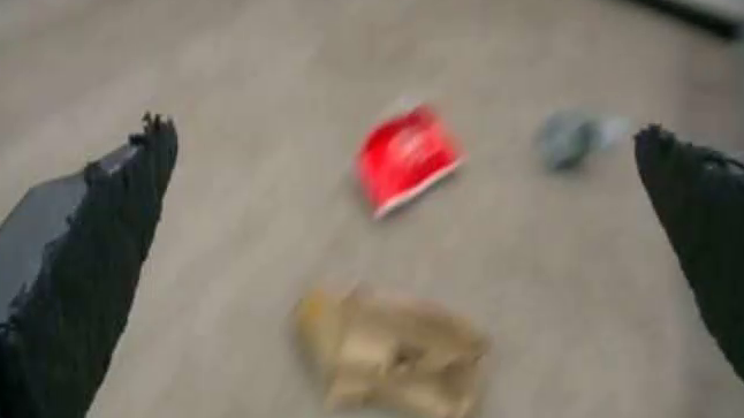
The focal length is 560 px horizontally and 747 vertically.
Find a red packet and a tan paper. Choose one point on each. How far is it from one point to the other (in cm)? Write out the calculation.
Red packet: pixel (407, 157), depth ≈ 76.4 cm
Tan paper: pixel (396, 354), depth ≈ 54.7 cm
Offset in the image plane ≈ 14.3 cm
Depth offset = 76.4 - 54.7 = 21.7 cm
Distance = √(offset in the image plane² + depth offset²) = √(14.3² + 21.7²) = 26.0 cm
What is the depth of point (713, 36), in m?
1.435
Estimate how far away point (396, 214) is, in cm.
75.9
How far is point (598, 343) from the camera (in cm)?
65.5
